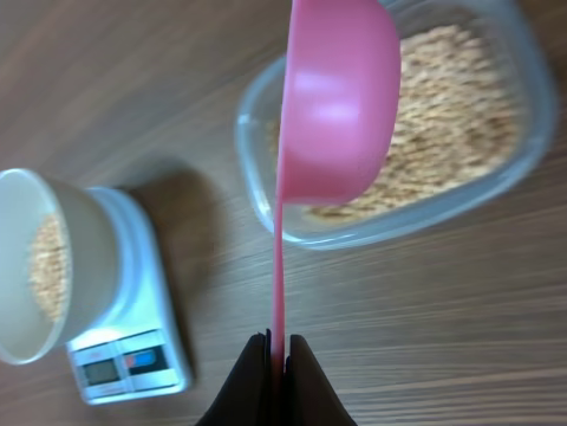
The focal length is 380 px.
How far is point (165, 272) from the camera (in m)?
0.38
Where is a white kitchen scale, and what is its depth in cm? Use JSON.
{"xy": [129, 360], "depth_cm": 37.5}
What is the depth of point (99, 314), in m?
0.34
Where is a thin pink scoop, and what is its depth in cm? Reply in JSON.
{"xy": [344, 45], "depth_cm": 9.9}
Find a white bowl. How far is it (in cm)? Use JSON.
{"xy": [20, 195], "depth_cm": 36.2}
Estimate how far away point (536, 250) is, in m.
0.22
